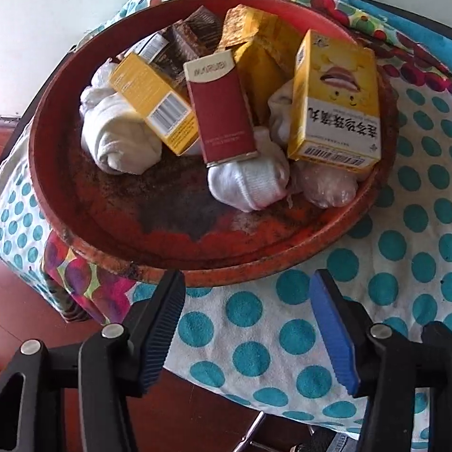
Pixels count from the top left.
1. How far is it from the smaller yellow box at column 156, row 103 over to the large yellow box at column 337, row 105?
The distance from the smaller yellow box at column 156, row 103 to the large yellow box at column 337, row 105 is 0.118 m.
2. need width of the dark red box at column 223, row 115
The real-world width of the dark red box at column 223, row 115 is close to 0.029 m.
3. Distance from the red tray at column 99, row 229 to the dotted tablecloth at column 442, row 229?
A string stretched from the dotted tablecloth to the red tray would measure 0.278 m.
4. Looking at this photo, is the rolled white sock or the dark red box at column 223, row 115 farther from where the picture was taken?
Seen from the camera, of the rolled white sock and the dark red box at column 223, row 115 the further one is the rolled white sock.
